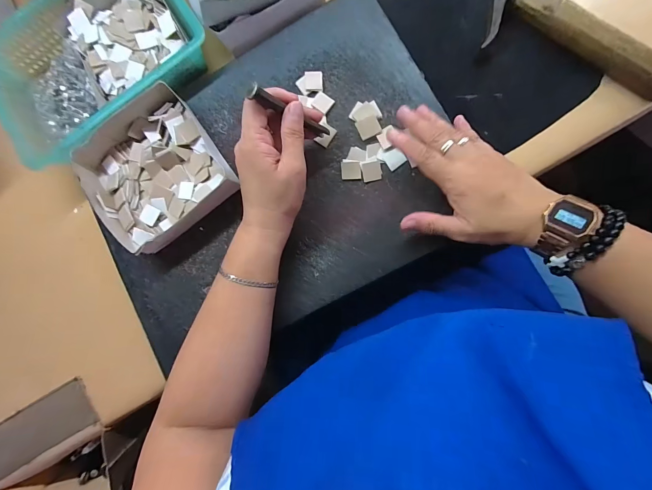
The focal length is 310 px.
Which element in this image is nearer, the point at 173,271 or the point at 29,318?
the point at 173,271

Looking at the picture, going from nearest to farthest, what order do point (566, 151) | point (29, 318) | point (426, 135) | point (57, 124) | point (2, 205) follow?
point (426, 135), point (566, 151), point (57, 124), point (2, 205), point (29, 318)

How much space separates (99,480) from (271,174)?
0.52m

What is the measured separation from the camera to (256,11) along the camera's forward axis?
336mm

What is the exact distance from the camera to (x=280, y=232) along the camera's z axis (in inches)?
11.51

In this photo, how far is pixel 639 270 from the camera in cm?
23.1

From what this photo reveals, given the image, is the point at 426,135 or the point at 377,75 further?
the point at 377,75

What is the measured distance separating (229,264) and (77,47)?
32.8 cm

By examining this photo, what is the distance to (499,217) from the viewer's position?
269mm

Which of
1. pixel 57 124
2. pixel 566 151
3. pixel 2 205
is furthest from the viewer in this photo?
pixel 2 205

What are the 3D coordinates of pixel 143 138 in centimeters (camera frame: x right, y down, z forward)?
(-20.8, -12.2, 35.0)

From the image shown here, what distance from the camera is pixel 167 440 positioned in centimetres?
26.6

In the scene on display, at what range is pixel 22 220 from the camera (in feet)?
1.56

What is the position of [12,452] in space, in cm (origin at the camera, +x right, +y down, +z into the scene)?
(-38.6, 25.5, 37.7)

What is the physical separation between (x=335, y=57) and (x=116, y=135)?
255mm

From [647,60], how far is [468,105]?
0.524 ft

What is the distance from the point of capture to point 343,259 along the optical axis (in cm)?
32.9

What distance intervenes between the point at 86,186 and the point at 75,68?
15.1 centimetres

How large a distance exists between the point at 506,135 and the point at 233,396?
0.38 m

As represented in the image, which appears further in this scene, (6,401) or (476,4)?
(6,401)

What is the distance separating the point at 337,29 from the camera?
1.110ft

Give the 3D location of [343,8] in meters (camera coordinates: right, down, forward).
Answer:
(0.020, -0.261, 0.339)

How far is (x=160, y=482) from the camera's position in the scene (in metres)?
0.25
